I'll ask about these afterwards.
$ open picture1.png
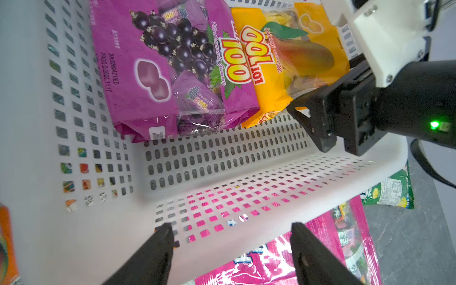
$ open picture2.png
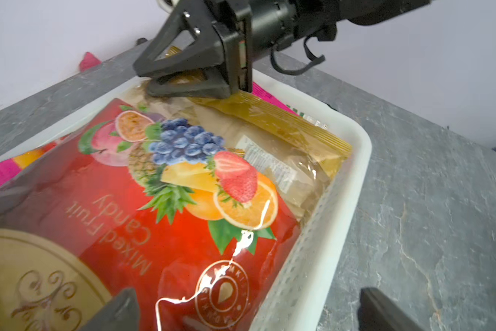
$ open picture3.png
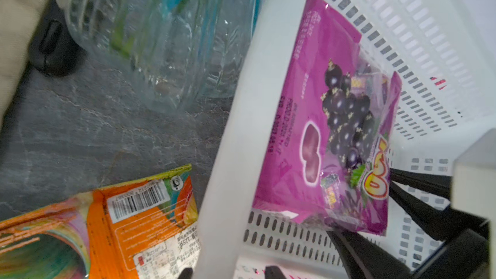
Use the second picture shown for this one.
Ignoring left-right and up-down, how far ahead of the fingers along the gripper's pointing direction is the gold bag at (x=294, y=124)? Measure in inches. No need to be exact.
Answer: 6 in
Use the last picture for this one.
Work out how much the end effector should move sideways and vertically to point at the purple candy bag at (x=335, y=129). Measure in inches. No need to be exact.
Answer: right: 3 in, up: 2 in
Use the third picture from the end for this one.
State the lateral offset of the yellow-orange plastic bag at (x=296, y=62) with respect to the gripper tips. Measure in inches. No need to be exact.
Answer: right: 3 in
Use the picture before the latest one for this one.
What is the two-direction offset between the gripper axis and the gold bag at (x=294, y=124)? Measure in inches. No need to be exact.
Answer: right: 2 in, up: 0 in
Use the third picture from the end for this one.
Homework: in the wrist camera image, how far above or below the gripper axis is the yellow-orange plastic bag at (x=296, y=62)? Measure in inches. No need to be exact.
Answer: up: 3 in
